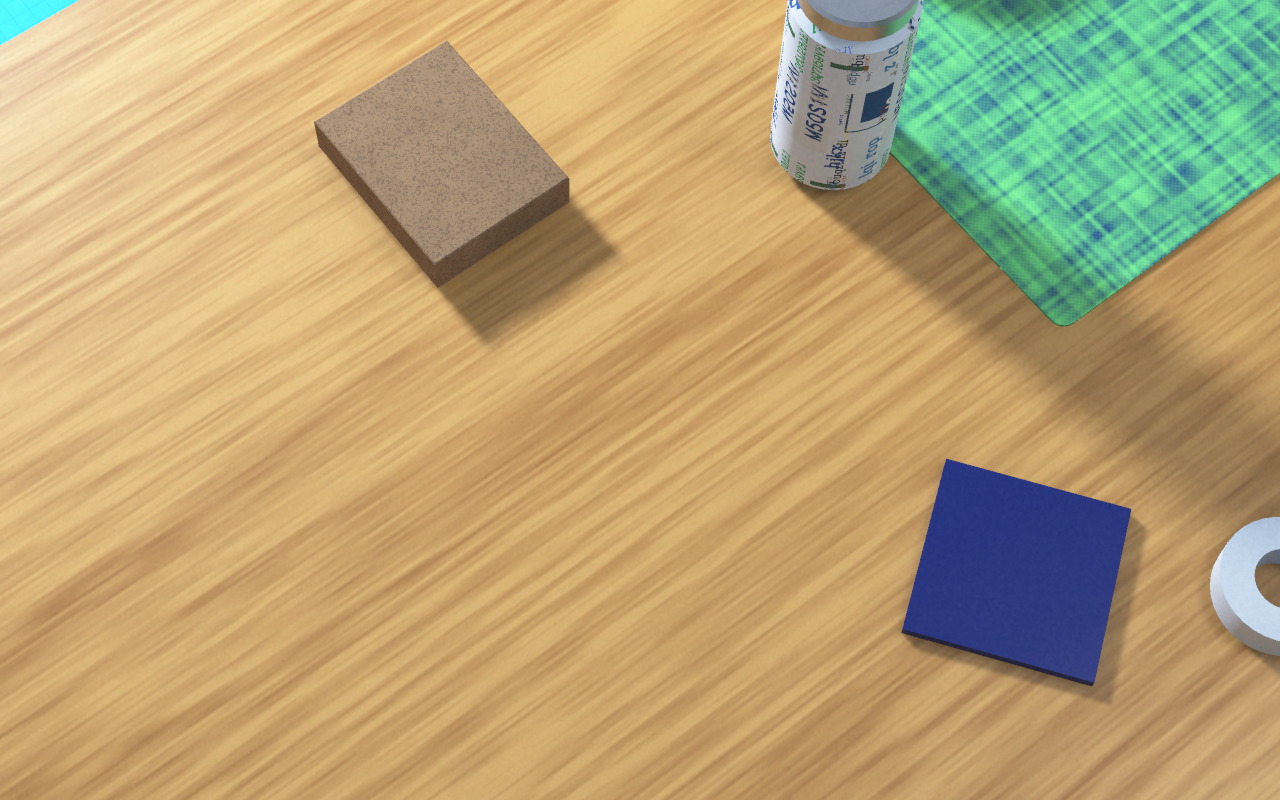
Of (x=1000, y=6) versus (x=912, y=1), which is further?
(x=1000, y=6)

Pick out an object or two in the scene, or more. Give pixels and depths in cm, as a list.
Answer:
- box (442, 163): 118.2 cm

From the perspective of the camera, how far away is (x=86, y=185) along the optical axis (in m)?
1.201

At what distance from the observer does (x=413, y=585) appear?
110.5cm

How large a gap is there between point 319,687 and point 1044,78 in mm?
521

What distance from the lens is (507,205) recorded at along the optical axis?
1172 mm

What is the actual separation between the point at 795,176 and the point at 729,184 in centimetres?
3.6

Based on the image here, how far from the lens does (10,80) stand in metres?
1.230

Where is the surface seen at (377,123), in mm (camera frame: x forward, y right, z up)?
(1192, -140, 147)

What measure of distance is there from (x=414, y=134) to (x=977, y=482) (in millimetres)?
349

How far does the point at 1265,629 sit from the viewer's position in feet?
3.557

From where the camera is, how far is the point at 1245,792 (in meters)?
1.068

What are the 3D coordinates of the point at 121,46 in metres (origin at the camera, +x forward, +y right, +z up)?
(1.241, -0.288, 0.196)

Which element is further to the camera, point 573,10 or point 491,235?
point 573,10

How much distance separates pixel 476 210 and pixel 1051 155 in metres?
0.316

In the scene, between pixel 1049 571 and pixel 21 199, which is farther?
pixel 21 199

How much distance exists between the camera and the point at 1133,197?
121.1cm

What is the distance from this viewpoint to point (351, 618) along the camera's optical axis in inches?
43.17
